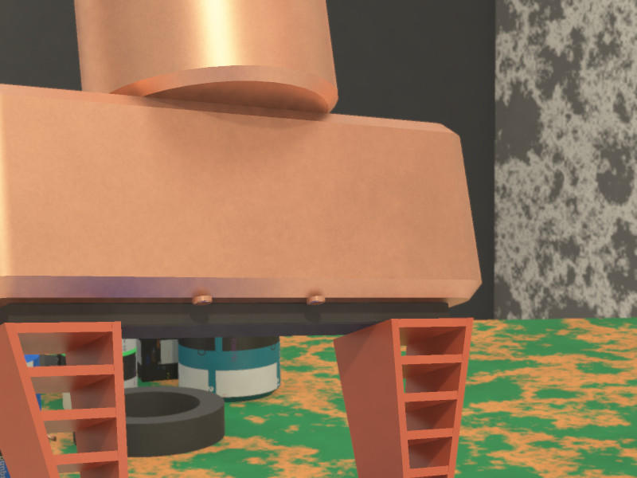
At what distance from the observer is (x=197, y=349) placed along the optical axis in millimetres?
1107

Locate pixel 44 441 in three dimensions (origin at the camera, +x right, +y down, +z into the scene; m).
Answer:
(-0.062, 0.046, 0.312)

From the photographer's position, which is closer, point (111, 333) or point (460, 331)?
point (111, 333)

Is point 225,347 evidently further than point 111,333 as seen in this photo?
Yes

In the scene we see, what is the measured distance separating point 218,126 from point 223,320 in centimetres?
5.0

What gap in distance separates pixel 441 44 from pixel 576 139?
1.876 ft

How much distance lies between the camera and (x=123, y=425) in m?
0.324

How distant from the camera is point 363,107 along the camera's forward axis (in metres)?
4.525

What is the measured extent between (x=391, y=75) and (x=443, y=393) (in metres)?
4.234

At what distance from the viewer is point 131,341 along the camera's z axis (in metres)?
1.093

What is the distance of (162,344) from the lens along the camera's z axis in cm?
118.6

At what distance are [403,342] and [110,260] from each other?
10.8 centimetres

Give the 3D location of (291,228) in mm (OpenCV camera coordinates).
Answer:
(-7, -3, 358)

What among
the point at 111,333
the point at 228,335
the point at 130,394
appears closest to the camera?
the point at 111,333

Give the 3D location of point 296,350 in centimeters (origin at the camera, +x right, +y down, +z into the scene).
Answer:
(-2.1, 10.6, 130.5)

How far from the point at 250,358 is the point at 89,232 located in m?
0.787

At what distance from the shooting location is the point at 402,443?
368 mm

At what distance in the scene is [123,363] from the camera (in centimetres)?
108.6

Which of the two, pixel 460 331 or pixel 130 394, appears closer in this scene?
pixel 460 331

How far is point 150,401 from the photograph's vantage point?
41.43 inches

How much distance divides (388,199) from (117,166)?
81mm

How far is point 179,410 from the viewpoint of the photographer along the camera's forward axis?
3.438 ft

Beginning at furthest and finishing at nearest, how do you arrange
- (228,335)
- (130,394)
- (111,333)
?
1. (130,394)
2. (228,335)
3. (111,333)
